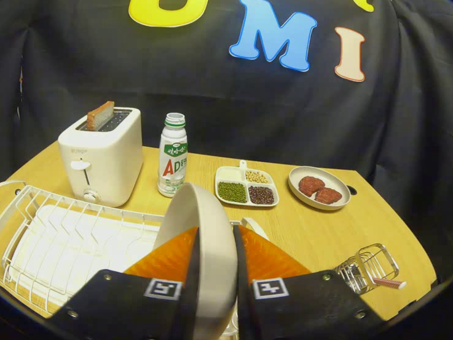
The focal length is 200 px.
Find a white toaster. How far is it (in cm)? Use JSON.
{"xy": [102, 157], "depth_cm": 27.8}
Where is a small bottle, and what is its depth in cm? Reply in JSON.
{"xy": [173, 154], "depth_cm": 35.2}
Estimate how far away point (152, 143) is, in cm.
71.6
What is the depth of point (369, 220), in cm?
40.3
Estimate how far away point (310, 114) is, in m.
0.776
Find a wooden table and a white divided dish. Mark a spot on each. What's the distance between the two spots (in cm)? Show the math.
Wooden table: at (314, 233), depth: about 36.4 cm
White divided dish: at (246, 185), depth: about 48.7 cm
Gap in the image plane: about 17.4 cm
Depth gap = 48.7 - 36.4 = 12.3 cm
Total distance = sqrt(gap in the image plane^2 + depth gap^2) = sqrt(17.4^2 + 12.3^2) = 21.3 cm
